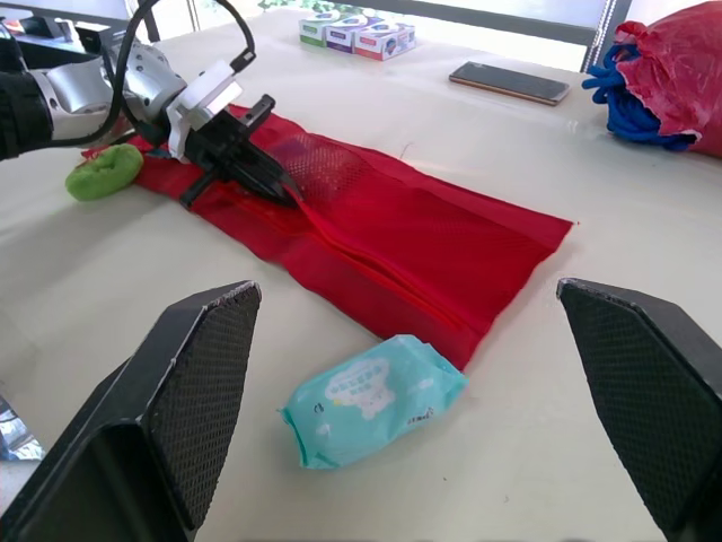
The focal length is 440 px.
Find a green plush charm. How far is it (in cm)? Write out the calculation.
Pixel: (106, 174)
Edges: (71, 195), (141, 152)
Size in pixels = √((141 - 71)² + (195 - 152)²) = 82 px
True size ≈ 7.4 cm
Distance = focal length · true size / size in pixels = 440 · 7.4 / 82 = 39.7 cm
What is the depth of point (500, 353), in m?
0.28
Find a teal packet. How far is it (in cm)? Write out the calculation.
Pixel: (397, 386)
Edges: (296, 440), (448, 361)
Size in pixels = √((448 - 296)² + (440 - 361)²) = 171 px
True size ≈ 9.5 cm
Distance = focal length · true size / size in pixels = 440 · 9.5 / 171 = 24.4 cm
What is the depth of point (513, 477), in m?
0.22
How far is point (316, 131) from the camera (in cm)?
49.9
